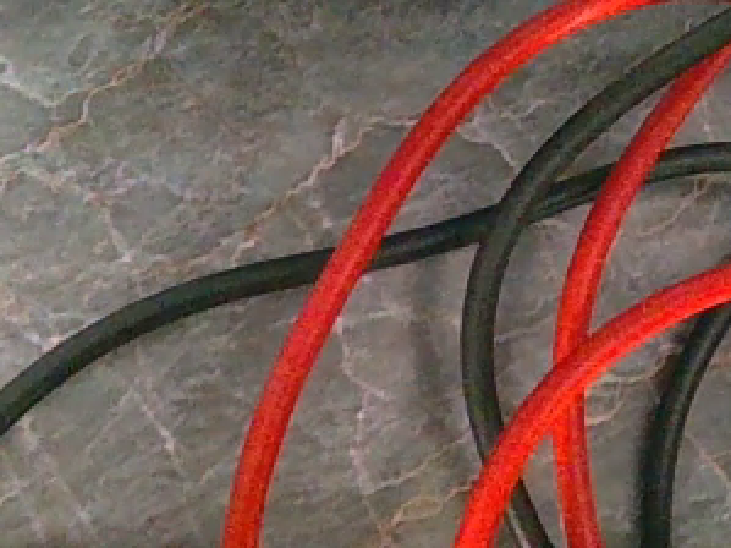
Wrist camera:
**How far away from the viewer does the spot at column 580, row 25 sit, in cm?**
~9.7cm

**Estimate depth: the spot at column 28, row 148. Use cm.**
~9.9cm

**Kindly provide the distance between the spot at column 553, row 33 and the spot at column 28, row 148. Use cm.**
~5.5cm

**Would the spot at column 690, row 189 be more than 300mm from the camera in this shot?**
no

